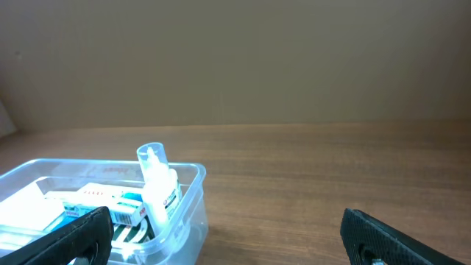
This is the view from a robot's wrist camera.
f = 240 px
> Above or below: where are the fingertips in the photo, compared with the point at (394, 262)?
Above.
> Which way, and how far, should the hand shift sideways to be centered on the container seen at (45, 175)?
Left 0.316 meters.
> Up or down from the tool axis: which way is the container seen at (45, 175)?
Down.
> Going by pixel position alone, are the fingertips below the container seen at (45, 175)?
Yes.
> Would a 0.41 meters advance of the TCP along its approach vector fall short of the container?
No.
